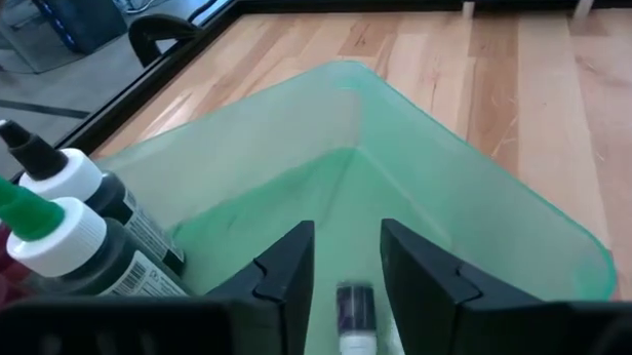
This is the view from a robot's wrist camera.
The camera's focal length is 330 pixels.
Along the camera's viewing axis, the spot at 76,89 is 224.4 centimeters out.
From the viewpoint of this photo, the spot at 459,158 is 15.6 centimeters away.
A string stretched from the spot at 220,80 to the small bottle @ 354,318 would measure 30.0 centimeters.
